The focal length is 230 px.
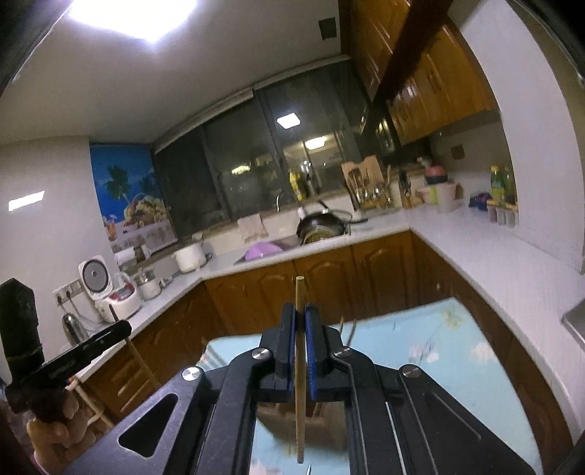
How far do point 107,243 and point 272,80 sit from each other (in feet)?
6.41

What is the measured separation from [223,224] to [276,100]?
4.124 feet

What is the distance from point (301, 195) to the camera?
1736mm

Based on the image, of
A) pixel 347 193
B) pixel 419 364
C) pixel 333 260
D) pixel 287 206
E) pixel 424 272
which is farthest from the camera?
pixel 287 206

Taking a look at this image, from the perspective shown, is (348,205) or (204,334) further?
(348,205)

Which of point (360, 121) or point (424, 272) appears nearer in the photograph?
point (424, 272)

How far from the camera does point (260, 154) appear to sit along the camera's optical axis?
1.88 m

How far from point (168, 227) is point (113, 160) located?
96.0 cm

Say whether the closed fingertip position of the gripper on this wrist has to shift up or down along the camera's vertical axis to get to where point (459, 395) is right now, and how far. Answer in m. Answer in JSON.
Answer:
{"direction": "down", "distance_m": 0.215}

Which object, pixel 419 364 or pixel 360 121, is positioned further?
pixel 360 121

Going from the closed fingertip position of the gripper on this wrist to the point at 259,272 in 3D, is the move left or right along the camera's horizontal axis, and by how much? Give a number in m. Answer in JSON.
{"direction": "left", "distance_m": 0.233}

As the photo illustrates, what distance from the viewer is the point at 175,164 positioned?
204.6cm

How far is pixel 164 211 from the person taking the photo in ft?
6.82

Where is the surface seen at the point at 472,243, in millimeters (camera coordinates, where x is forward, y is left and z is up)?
(638, -641, 26)

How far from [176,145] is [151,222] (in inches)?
34.50

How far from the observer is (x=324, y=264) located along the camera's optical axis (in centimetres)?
131.2

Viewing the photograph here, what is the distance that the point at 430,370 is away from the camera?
1.101 ft

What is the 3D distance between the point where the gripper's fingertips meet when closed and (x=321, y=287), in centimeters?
125.6

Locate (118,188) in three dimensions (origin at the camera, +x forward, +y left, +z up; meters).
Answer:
(1.516, 1.620, 0.564)

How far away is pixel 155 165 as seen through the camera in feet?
6.60

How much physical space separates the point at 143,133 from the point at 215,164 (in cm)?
88.9

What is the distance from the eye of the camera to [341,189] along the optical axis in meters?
1.63

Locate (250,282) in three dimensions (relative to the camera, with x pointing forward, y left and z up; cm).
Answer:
(143.9, 30.0, -21.3)

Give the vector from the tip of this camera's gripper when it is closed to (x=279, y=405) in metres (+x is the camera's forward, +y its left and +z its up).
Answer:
(0.124, 0.024, -0.175)

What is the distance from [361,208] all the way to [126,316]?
66.82 inches

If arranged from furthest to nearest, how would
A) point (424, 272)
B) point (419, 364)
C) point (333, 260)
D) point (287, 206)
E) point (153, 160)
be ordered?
1. point (153, 160)
2. point (287, 206)
3. point (333, 260)
4. point (424, 272)
5. point (419, 364)

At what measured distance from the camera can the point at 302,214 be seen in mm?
1663
